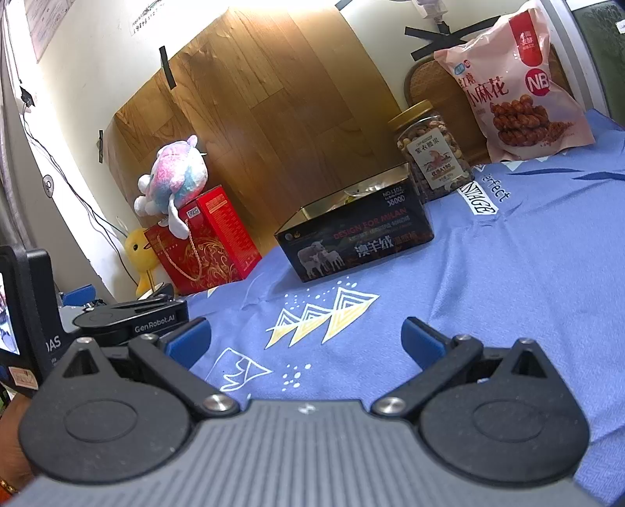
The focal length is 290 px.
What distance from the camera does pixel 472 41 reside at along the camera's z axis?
328 mm

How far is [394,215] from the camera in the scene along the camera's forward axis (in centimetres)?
33.9

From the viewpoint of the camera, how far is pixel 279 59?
1.576ft

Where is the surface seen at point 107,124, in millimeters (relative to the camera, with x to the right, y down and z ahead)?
(-573, -367, 651)

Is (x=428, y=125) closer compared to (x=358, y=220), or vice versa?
(x=358, y=220)

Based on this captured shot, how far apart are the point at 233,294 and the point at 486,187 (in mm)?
461

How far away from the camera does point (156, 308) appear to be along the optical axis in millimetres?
187

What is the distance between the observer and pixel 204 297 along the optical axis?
1.932ft

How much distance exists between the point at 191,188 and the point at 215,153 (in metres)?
0.117

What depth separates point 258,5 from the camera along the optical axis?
1.410 feet

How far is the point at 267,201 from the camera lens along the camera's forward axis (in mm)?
648

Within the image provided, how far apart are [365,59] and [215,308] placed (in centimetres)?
54.1

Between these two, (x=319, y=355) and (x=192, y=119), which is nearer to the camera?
(x=319, y=355)

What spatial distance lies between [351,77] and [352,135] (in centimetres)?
11.6

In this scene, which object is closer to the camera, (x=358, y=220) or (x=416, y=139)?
(x=358, y=220)

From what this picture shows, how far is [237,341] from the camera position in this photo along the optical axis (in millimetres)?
359

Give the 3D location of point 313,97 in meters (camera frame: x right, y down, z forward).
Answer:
(0.019, -0.294, 0.508)

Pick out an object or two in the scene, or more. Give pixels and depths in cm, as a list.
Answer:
- open dark tin [353,242]: 37.3 cm
- blue-clothed desk [507,273]: 20.9 cm
